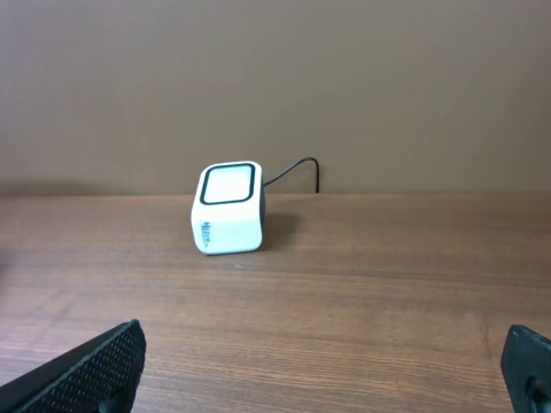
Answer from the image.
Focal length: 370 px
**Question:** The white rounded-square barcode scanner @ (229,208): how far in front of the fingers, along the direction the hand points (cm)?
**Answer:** 36.3 centimetres or so.

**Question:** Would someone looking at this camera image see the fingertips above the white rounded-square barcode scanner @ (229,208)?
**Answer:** No.

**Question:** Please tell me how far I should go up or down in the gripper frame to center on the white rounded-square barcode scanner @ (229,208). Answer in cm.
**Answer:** It's 13.2 centimetres down.

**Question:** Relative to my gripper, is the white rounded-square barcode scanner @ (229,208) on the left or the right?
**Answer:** Hmm, left.

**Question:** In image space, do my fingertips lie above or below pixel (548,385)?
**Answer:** In the picture, the fingertips are above pixel (548,385).

